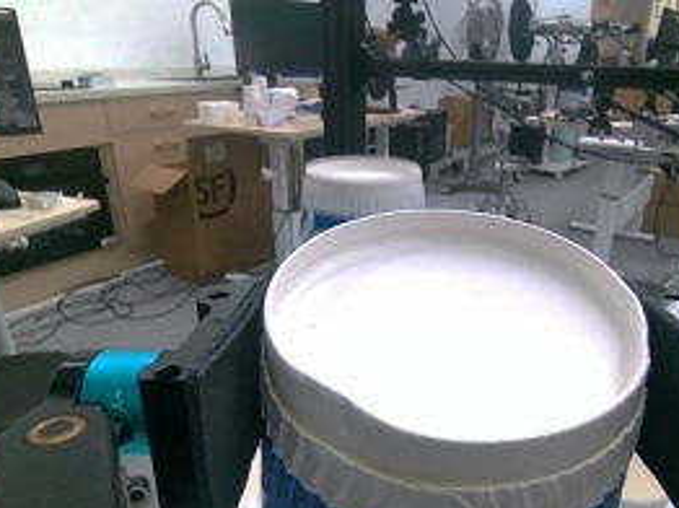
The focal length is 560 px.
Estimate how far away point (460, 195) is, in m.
3.961
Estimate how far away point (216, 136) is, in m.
2.434
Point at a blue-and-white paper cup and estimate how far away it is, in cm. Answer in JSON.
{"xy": [454, 353], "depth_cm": 8.8}
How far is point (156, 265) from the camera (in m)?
2.806
